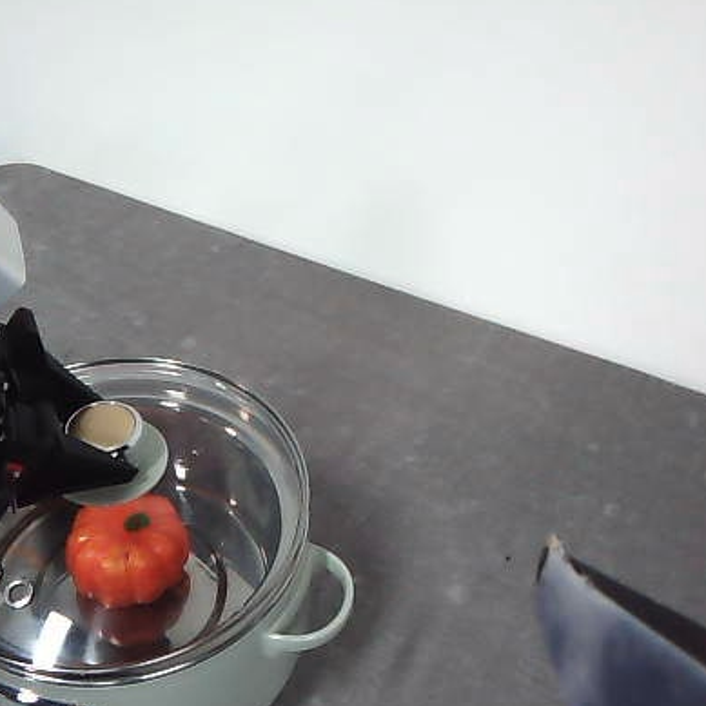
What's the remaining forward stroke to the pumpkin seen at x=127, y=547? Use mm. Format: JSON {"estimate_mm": 345}
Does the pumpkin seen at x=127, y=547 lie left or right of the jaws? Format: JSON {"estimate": "left"}
